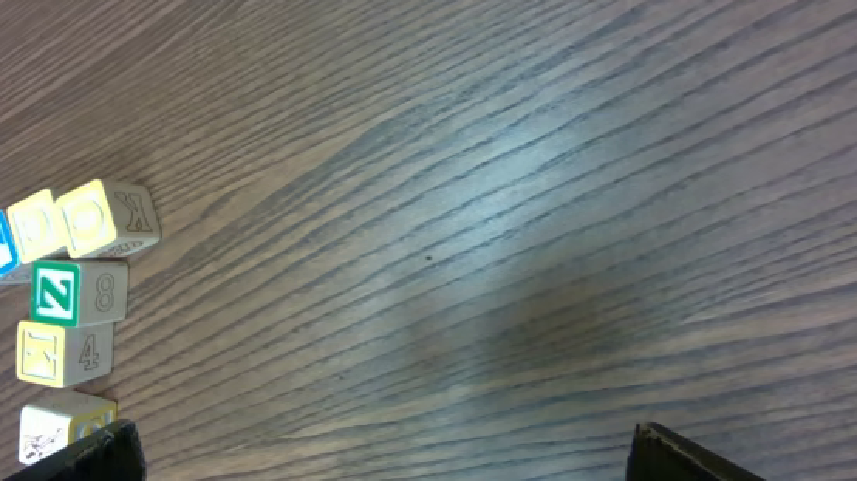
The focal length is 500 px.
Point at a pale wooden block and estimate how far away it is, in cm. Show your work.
Pixel: (62, 353)
Endpoints: (63, 387), (65, 329)
Apparent size = √((65 - 63)² + (387 - 329)²) = 58 px
Real size ≈ 2.9 cm
Depth = focal length · real size / apparent size = 500 · 2.9 / 58 = 25.0 cm
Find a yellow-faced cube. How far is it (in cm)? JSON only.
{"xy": [68, 415], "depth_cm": 24.1}
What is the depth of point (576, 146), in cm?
20.0
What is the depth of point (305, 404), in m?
0.236
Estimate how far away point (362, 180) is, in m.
0.225
